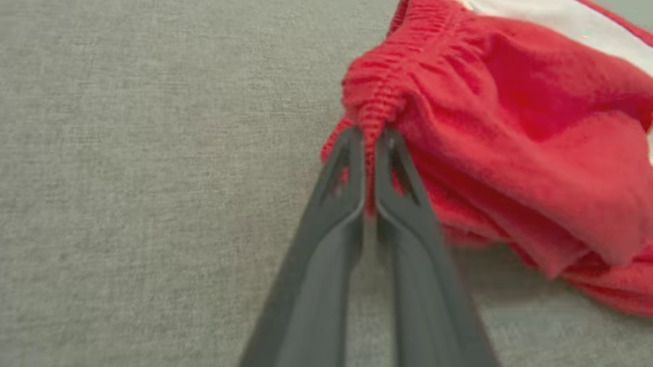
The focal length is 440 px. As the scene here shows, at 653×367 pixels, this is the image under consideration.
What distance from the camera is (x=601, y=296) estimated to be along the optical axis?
0.552ft

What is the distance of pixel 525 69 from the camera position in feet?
0.403

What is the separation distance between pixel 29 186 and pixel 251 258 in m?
0.080

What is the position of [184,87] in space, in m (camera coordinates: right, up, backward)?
(-0.065, 0.045, -0.200)

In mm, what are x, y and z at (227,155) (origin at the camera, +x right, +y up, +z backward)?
(-39, 12, -179)

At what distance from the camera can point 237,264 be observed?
15.2 cm

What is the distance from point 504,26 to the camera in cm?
12.1

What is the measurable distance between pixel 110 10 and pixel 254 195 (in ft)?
0.479

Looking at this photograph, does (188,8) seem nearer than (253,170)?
No

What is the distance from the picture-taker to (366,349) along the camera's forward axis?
14.3 centimetres

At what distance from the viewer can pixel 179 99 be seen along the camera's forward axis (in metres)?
0.194

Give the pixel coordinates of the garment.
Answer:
[523, 132]

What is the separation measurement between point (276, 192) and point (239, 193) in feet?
0.046

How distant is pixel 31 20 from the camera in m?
0.210

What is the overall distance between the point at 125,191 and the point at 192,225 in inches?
1.08

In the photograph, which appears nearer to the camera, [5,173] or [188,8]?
[5,173]

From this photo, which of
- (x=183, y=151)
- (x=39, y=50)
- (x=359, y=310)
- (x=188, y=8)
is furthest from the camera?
(x=188, y=8)

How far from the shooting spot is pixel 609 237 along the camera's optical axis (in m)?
0.124
